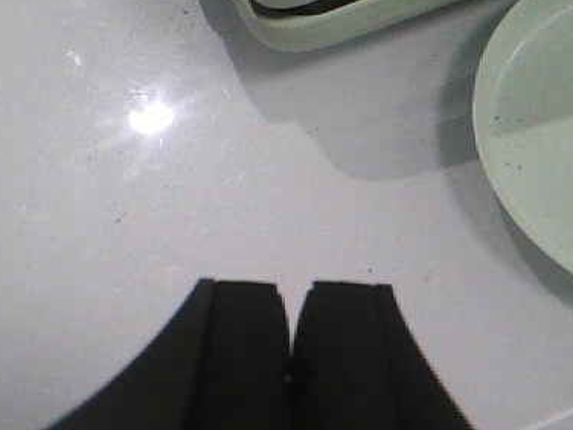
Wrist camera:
What's the depth of the surface at (393, 109) in this frame?
379 millimetres
Give the 3D distance separating the surface at (89, 267) and the surface at (35, 221).
39 millimetres
Give the 3D distance separating the surface at (468, 17) and the surface at (477, 96).
61 millimetres
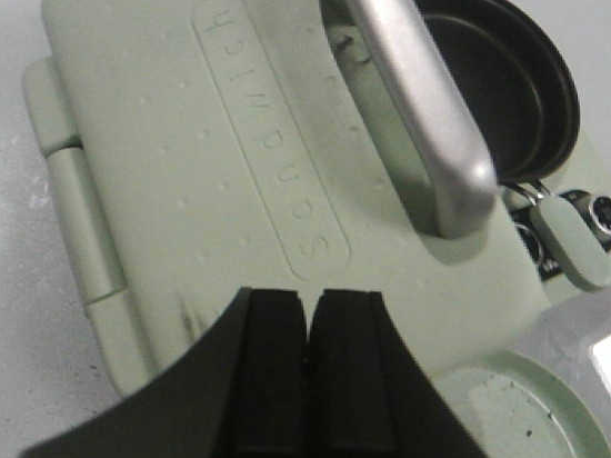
What's the depth of the surface at (551, 207) in this frame?
335 millimetres
Give the 3D distance separating the surface at (260, 394) and the surface at (363, 121).
194 millimetres
Give the 3D distance separating the surface at (167, 173) and the surface at (601, 107).
464 millimetres
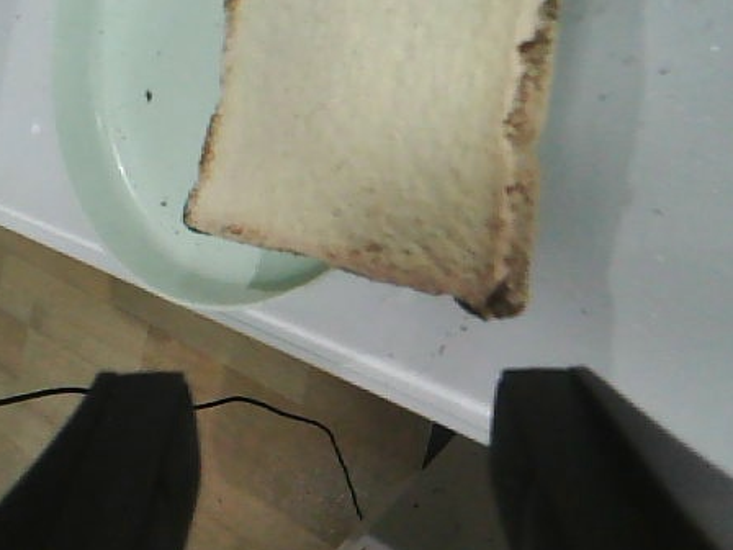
What's the depth of the surface at (161, 326) in this frame?
1430 millimetres
Give the 3D distance separating the surface at (213, 244) and the surface at (665, 23).
160 millimetres
Give the 3D distance separating the surface at (318, 53) and the surface at (576, 175).
76 millimetres
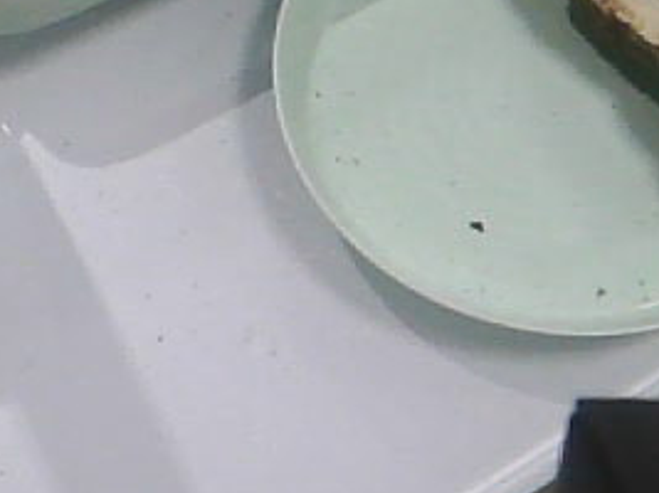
What's the depth of the surface at (657, 257) in this frame?
380 millimetres
Give the 3D distance separating the surface at (657, 257) and the surface at (393, 464).
103 millimetres
Give the 3D distance separating the surface at (48, 126) and the surface at (440, 373).
157 millimetres
